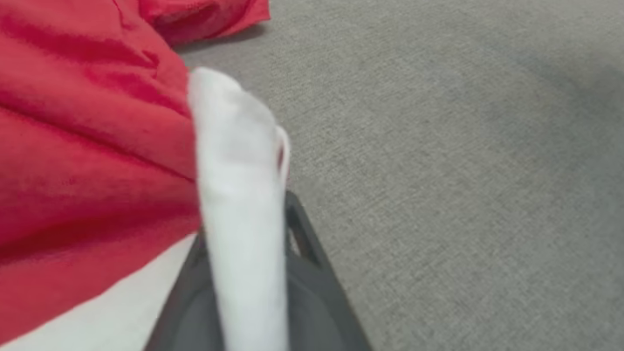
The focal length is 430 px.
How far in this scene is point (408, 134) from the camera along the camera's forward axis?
199 millimetres

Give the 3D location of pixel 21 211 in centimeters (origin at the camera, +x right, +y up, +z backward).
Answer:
(-7.4, -0.9, -10.2)

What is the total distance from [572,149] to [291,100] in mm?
135

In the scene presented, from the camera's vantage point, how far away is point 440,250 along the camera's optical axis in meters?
0.159

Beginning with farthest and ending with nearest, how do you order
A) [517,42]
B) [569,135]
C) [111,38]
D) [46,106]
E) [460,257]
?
1. [517,42]
2. [569,135]
3. [460,257]
4. [111,38]
5. [46,106]

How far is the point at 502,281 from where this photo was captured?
15.6cm

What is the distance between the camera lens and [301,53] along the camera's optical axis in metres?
0.223

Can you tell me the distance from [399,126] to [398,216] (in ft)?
0.173

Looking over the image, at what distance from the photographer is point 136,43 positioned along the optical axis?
13.3cm

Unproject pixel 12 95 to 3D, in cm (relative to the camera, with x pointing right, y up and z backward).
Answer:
(-7.7, 2.1, -10.3)

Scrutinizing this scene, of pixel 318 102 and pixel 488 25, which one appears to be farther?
pixel 488 25

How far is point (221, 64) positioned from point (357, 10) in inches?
4.06

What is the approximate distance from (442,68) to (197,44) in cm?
13.0

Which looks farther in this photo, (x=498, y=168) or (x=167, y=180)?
(x=498, y=168)

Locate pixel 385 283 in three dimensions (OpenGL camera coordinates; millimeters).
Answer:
(24, -36, -145)

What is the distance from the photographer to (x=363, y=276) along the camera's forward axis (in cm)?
14.5

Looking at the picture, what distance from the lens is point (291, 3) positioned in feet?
0.841

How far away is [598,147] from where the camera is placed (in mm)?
218

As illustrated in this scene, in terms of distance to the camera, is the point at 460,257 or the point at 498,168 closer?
the point at 460,257

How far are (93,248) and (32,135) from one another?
36mm

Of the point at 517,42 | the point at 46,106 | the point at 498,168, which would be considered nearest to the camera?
the point at 46,106

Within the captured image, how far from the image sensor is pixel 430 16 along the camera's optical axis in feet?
0.909

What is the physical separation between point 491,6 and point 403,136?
0.548ft
